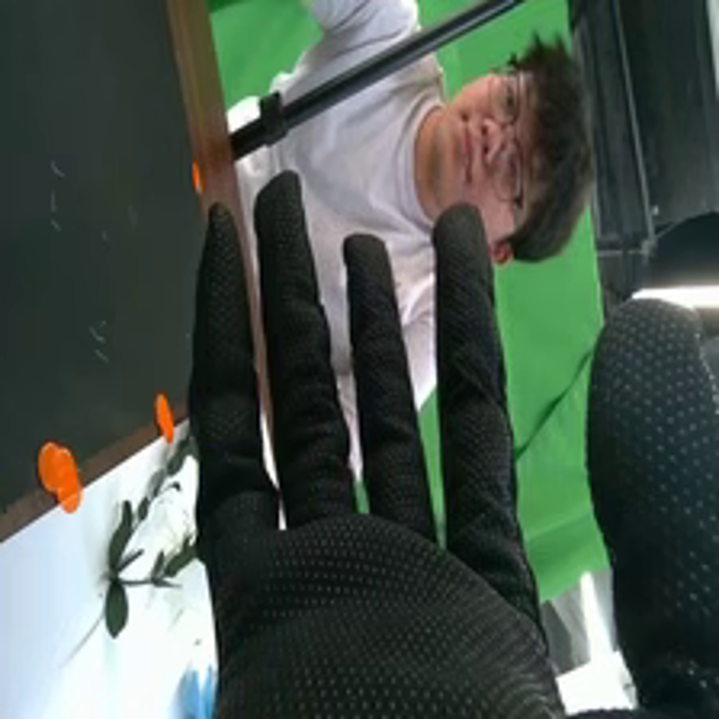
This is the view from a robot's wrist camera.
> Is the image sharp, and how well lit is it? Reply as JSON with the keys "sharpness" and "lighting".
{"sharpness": "somewhat soft, with little fine detail", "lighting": "bright overall, with some washed-out white areas"}
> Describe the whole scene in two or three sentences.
The view is turned sideways, with black, dotted, glove-like fingers reaching across the foreground. Behind them, a person with dark hair, glasses and a white shirt is in front of a green backdrop. On the left are a dark surface with a brown edge, a few orange pieces and a sprig with dark leaves against white.
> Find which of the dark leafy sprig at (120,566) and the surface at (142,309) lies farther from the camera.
surface at (142,309)
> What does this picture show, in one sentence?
It shows a black-gloved hand or gripper in front of a dark surface, with a person in a white shirt and a green backdrop behind it.
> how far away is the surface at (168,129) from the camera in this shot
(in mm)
326
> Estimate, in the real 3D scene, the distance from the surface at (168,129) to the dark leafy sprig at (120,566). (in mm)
226
